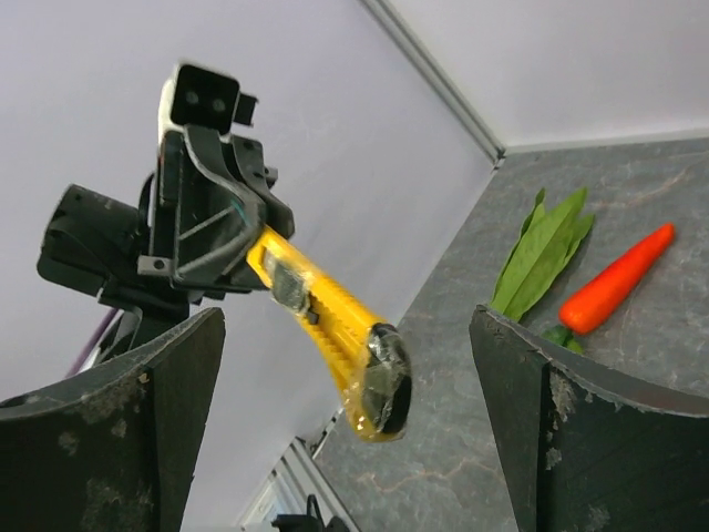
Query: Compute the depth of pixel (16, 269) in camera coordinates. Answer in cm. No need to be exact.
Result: Its depth is about 59 centimeters.
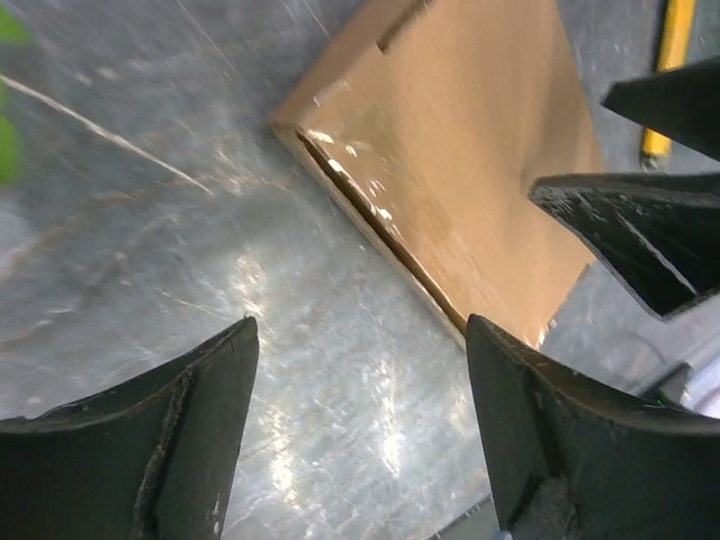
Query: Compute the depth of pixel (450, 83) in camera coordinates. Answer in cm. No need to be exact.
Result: Its depth is about 17 centimeters.
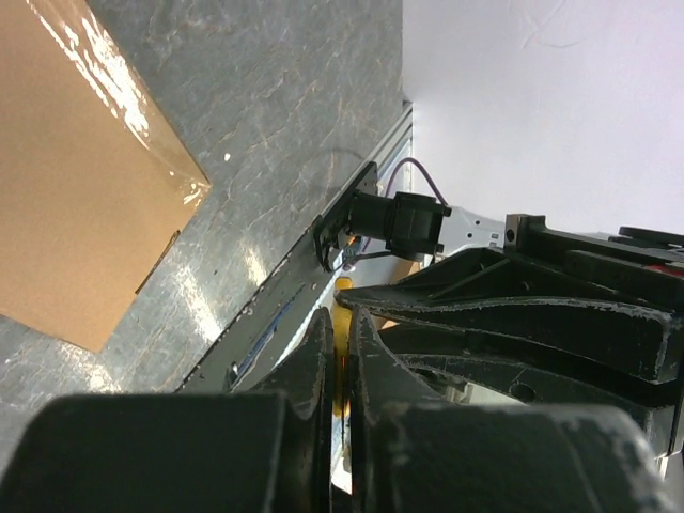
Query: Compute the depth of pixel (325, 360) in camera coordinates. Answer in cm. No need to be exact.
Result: Its depth is about 10 centimeters.
